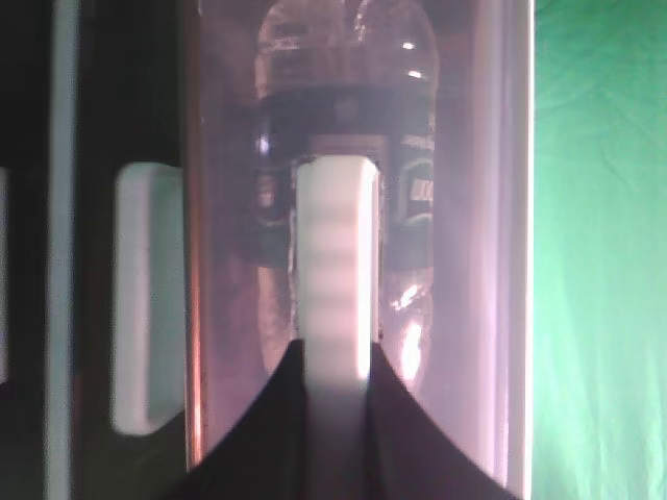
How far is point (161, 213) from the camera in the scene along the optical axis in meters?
0.207

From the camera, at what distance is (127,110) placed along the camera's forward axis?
0.736 feet

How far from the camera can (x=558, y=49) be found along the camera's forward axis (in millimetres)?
395

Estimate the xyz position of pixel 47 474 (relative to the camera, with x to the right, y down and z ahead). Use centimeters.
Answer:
(-12.9, 10.9, 23.1)

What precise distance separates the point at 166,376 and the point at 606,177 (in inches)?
13.69

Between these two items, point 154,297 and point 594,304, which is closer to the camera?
point 154,297

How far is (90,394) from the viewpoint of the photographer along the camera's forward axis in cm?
22.5

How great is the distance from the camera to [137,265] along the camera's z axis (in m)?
0.204

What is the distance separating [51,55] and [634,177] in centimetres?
39.1

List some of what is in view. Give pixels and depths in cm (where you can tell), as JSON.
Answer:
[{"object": "uppermost drawer", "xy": [479, 208]}, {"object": "clear water bottle", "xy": [406, 156]}, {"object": "white bar handle", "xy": [336, 261], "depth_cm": 10.1}]

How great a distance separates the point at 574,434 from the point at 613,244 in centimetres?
15.1

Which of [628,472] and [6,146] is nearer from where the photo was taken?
[6,146]

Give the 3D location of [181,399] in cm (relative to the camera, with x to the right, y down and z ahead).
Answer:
(-6.4, 7.0, 21.3)

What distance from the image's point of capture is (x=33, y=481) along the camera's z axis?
0.768 feet

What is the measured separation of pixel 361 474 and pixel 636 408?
0.383 meters

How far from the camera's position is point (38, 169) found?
0.234 meters

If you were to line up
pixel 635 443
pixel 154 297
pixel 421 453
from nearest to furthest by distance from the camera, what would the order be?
pixel 421 453 → pixel 154 297 → pixel 635 443

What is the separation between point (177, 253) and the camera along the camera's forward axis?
21.1 cm
